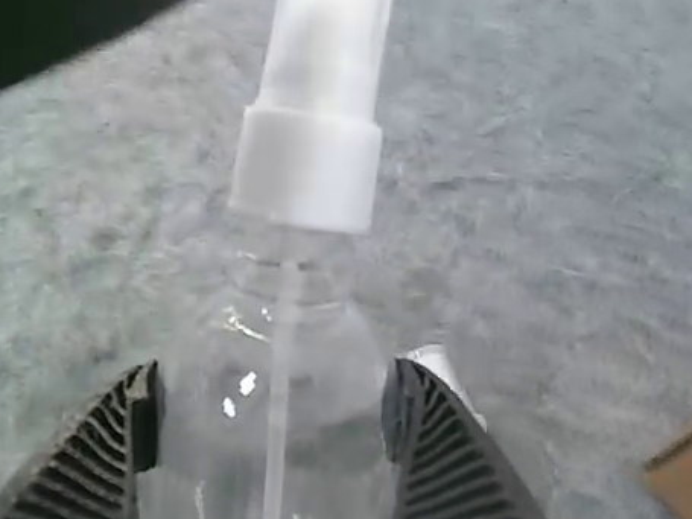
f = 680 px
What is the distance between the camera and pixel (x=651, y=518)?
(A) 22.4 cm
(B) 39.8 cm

A

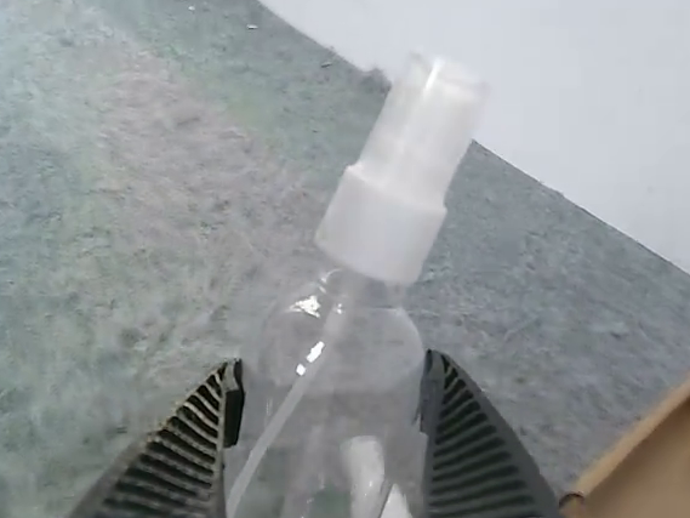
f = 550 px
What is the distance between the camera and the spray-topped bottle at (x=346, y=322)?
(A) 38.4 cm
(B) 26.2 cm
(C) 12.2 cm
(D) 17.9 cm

C

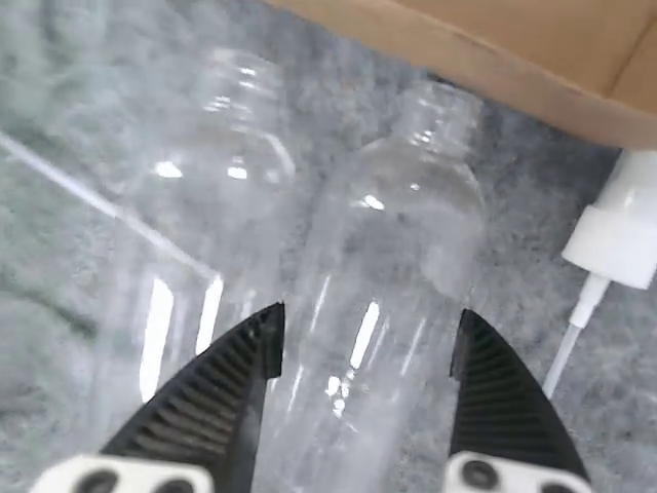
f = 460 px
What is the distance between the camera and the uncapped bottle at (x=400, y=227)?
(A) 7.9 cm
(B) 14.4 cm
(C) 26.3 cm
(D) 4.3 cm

B

